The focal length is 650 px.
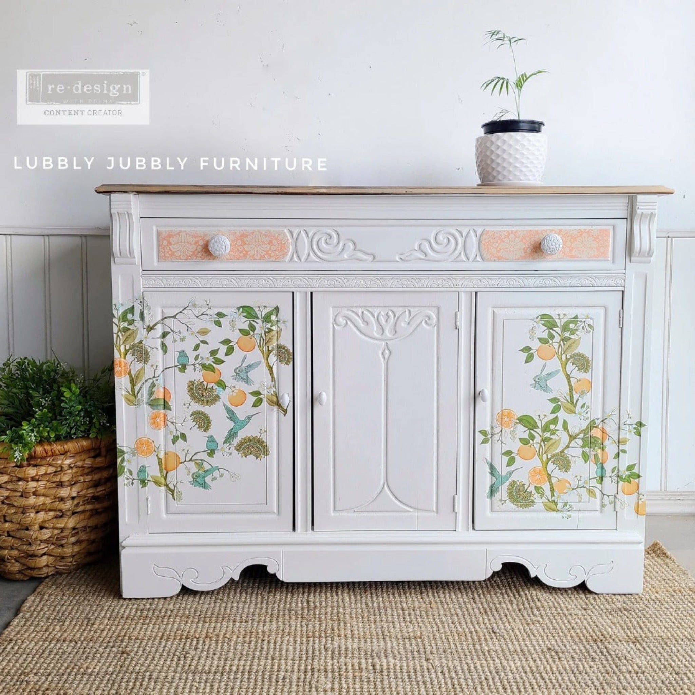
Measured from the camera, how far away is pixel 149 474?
1.69 m

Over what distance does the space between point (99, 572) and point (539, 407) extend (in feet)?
4.29

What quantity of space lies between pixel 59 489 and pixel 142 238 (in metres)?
0.72

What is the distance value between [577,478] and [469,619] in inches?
18.0

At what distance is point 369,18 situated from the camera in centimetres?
210

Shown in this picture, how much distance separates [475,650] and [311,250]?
1026 mm

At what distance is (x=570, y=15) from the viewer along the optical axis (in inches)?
83.9

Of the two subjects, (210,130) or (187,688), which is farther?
(210,130)

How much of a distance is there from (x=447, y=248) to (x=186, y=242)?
2.16ft

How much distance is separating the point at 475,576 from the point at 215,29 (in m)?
1.83

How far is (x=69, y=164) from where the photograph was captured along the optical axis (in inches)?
83.7

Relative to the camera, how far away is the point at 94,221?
2.14 m

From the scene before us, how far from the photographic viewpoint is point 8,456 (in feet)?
5.63

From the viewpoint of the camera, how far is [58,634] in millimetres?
1546

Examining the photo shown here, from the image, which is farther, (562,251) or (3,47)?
(3,47)

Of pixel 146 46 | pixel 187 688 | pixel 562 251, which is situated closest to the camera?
pixel 187 688

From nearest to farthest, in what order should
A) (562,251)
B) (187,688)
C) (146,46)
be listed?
(187,688), (562,251), (146,46)

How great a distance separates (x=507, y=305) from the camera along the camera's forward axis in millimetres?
1688

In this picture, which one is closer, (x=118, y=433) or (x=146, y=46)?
(x=118, y=433)

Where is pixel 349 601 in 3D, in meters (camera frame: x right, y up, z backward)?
(0.00, -0.66, -1.70)

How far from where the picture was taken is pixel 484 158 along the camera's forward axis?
1.82 m

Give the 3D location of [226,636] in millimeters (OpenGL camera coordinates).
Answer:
(-286, -683, -1545)

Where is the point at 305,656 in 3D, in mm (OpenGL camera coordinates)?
(-95, -693, -1464)
